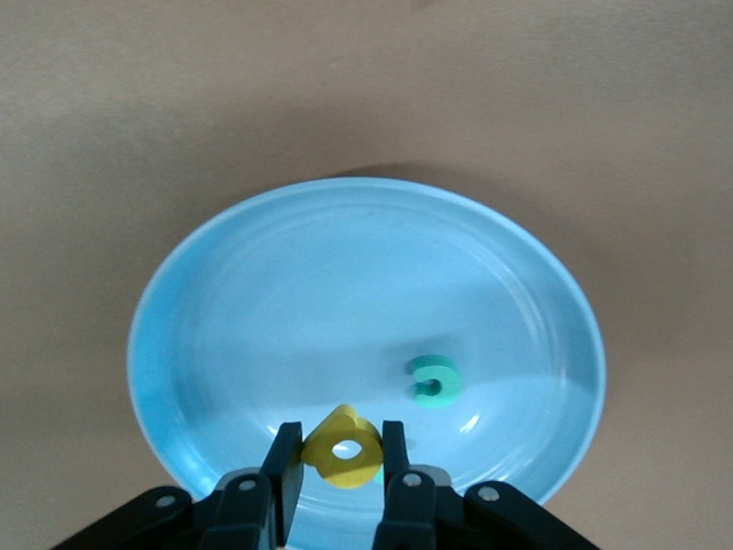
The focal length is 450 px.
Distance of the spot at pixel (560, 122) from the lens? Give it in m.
Roughly 0.161 m.
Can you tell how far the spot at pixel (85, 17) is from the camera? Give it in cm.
Looks like 15.2 cm.
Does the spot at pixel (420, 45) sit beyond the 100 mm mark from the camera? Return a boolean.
True
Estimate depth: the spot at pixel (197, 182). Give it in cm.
Close to 17.4 cm.
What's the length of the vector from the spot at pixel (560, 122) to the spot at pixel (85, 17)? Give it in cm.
Close to 17.1 cm.
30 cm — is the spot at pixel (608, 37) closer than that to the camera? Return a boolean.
True
